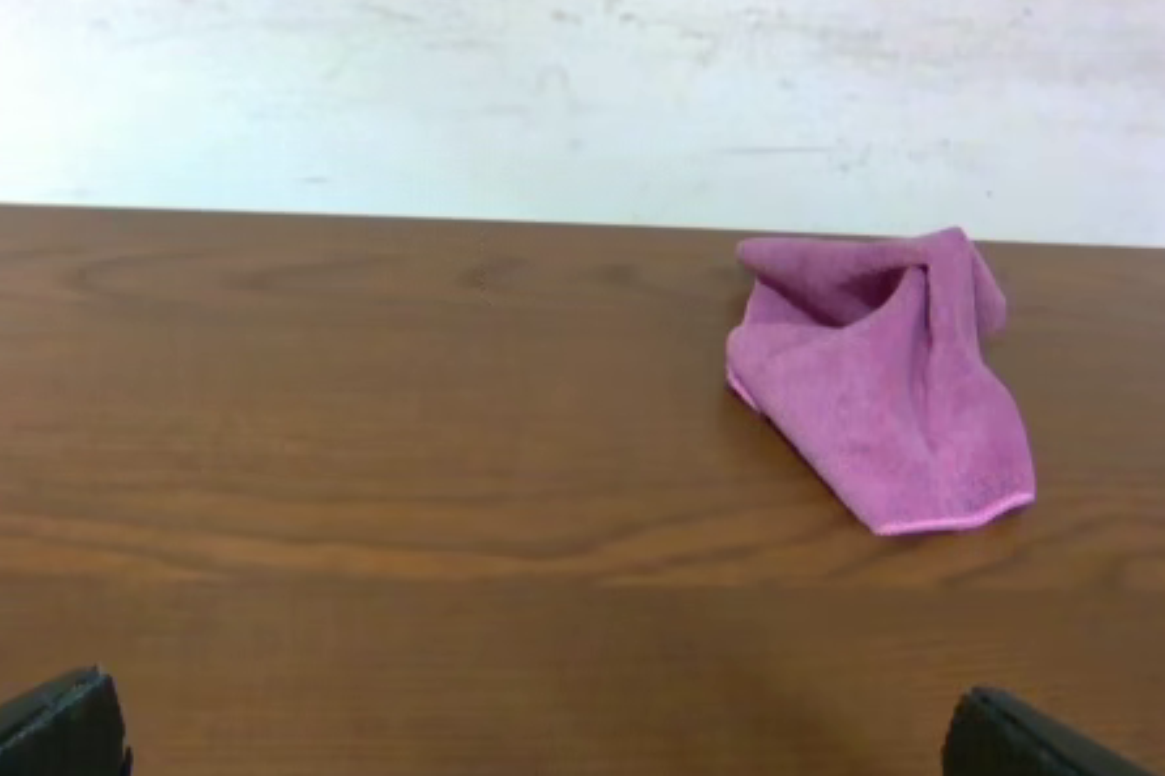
(1) Determine whether the cloth near (858,367) is narrower than 90 millimetres. Reply YES or NO.
Solution: NO
